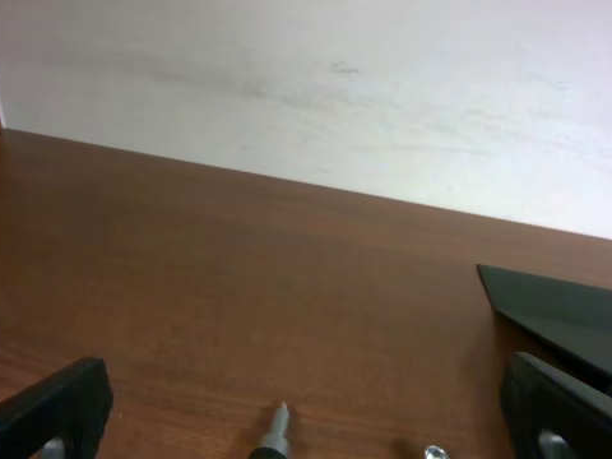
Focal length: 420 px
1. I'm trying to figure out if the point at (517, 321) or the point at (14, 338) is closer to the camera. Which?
The point at (14, 338)
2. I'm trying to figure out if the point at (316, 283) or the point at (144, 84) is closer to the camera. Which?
The point at (316, 283)
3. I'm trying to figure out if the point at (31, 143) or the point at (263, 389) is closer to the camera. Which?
The point at (263, 389)
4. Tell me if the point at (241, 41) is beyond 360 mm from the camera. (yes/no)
Yes
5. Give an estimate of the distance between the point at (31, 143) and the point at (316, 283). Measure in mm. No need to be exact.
Approx. 500 mm
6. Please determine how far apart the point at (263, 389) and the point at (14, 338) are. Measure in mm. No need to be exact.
Approx. 188 mm
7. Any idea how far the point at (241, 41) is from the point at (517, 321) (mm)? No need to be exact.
Approx. 471 mm
